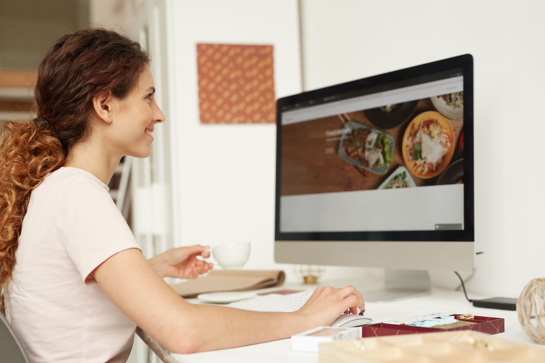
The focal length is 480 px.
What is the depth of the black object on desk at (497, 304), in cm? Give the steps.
Edge pixels: (471, 301), (516, 304)
Physical span ≈ 8.8 cm
Span in pixels = √((516 − 471)² + (304 − 301)²) = 45 px
Distance from the camera = focal length × physical span ÷ span in pixels = 480 × 8.8 ÷ 45 = 93.9 cm
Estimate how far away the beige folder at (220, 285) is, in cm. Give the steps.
Edge pixels: (171, 287), (284, 274)
Physical span ≈ 32.9 cm
Span in pixels = √((284 − 171)² + (287 − 274)²) = 114 px
Distance from the camera = focal length × physical span ÷ span in pixels = 480 × 32.9 ÷ 114 = 138.5 cm
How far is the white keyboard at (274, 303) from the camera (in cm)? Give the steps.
Edge pixels: (226, 305), (306, 301)
Physical span ≈ 17.8 cm
Span in pixels = √((306 − 226)² + (305 − 301)²) = 80 px
Distance from the camera = focal length × physical span ÷ span in pixels = 480 × 17.8 ÷ 80 = 106.8 cm
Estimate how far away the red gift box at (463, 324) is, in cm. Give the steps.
Edge pixels: (362, 326), (504, 323)
Physical span ≈ 20.7 cm
Span in pixels = √((504 − 362)² + (326 − 323)²) = 142 px
Distance from the camera = focal length × physical span ÷ span in pixels = 480 × 20.7 ÷ 142 = 70.0 cm
